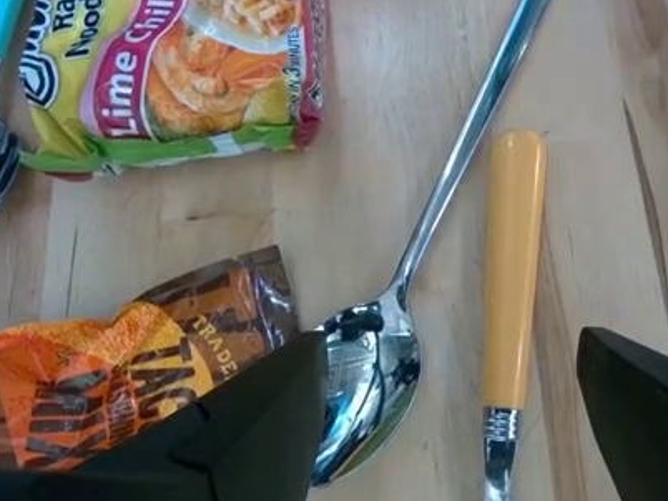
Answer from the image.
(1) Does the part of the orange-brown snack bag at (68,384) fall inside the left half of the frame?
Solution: yes
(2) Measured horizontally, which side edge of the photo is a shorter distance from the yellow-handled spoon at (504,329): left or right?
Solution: right
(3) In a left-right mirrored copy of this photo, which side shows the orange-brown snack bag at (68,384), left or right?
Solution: right
